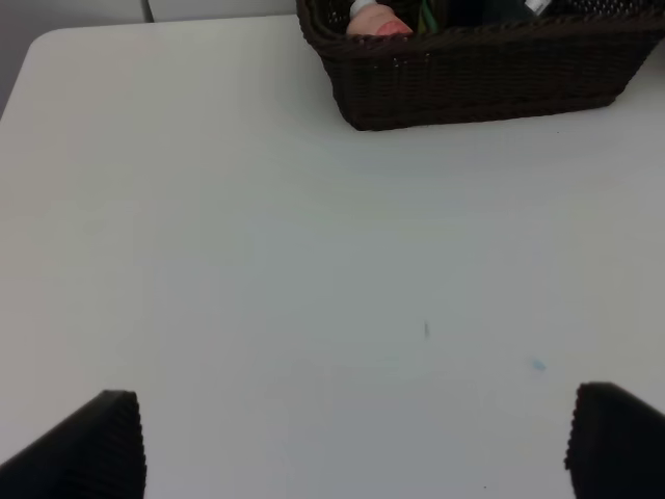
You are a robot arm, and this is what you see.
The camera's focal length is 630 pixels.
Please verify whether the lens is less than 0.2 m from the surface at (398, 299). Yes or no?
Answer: no
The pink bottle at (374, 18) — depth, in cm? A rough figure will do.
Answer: approx. 49 cm
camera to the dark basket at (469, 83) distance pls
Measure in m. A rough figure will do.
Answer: approx. 0.47 m
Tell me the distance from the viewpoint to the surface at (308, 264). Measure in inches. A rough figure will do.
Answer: approx. 17 in
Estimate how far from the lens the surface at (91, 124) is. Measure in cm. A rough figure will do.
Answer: approx. 53 cm
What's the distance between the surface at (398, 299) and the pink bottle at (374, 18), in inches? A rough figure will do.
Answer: approx. 9 in
